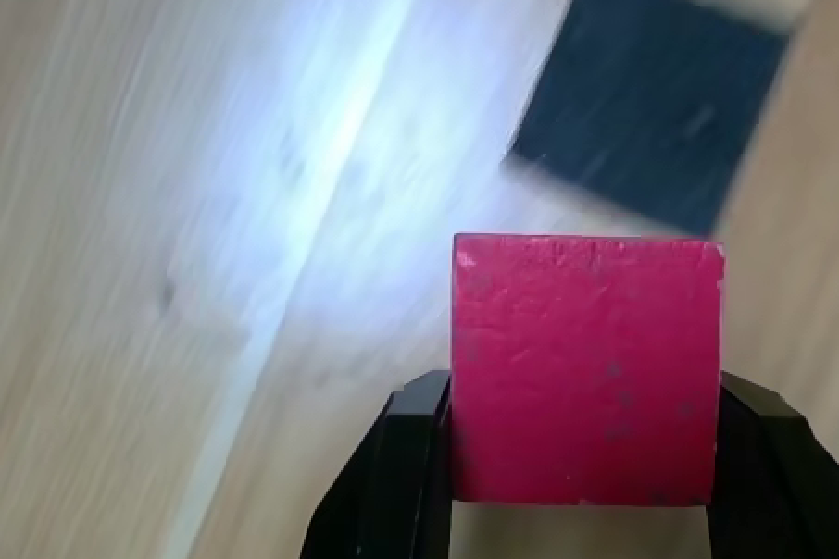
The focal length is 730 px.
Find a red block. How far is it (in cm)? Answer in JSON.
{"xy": [586, 337], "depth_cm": 10.9}
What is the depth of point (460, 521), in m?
0.155
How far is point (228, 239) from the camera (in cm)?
15.3
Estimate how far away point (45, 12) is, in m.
0.153
